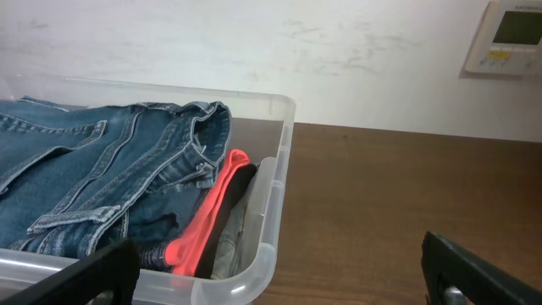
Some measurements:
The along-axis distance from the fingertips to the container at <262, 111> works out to 10.8 inches.
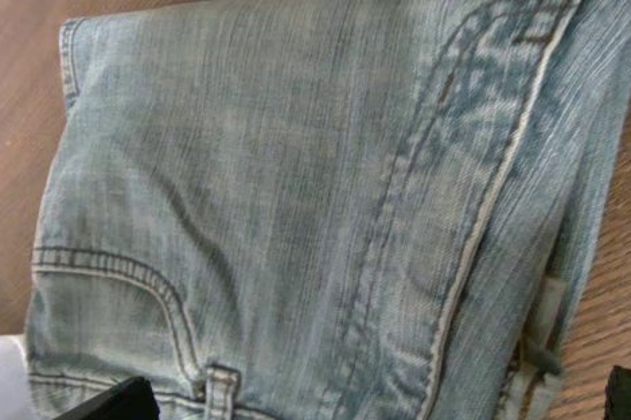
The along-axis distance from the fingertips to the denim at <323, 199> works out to 2.7 inches.
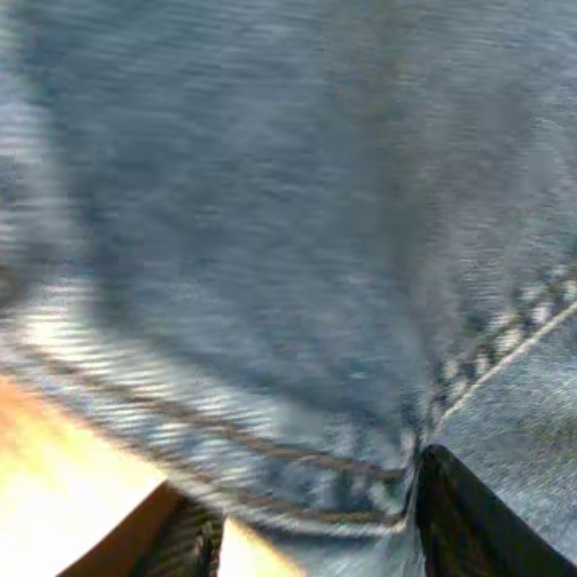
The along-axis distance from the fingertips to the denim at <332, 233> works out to 1.9 inches.
